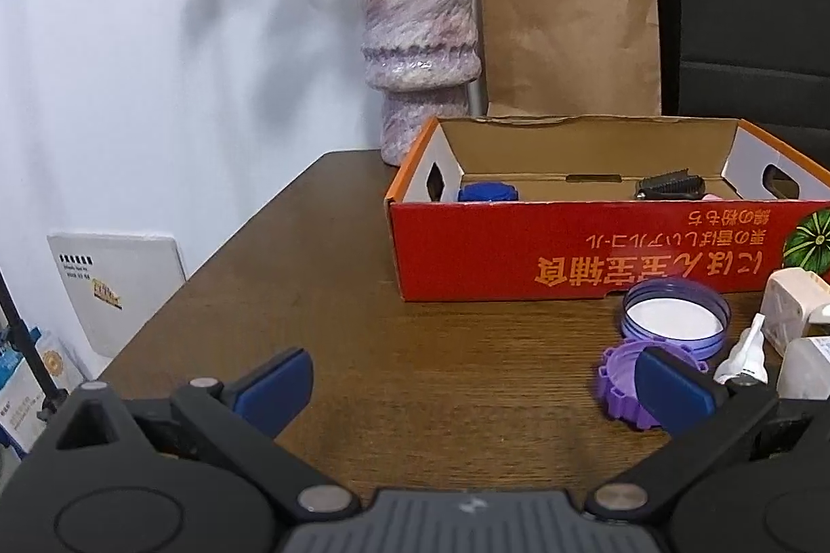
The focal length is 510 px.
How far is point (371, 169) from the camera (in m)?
0.577
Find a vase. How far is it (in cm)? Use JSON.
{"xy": [419, 48], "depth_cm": 49.1}
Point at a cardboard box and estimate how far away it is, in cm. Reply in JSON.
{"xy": [577, 235], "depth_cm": 29.4}
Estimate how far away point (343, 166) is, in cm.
58.8
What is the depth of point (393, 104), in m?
0.546
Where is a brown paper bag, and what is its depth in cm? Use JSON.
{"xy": [570, 9], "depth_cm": 52.0}
